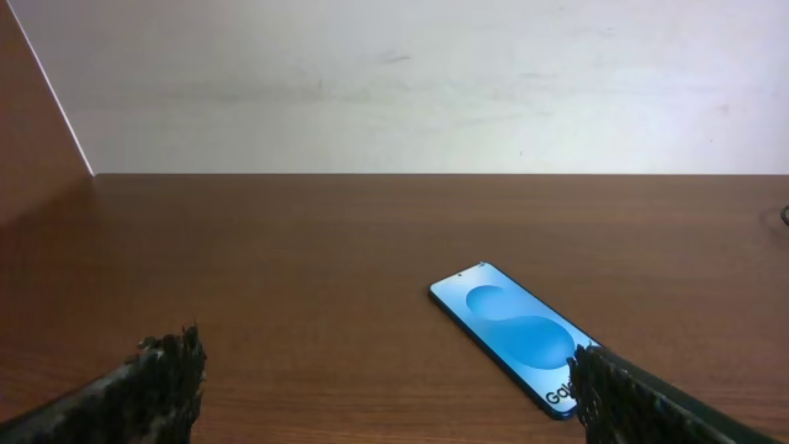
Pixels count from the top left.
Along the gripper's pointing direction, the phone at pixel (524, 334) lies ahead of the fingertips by 7.2 in.
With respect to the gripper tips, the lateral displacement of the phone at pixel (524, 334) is 4.2 in to the right.
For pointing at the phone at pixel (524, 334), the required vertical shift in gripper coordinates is down.
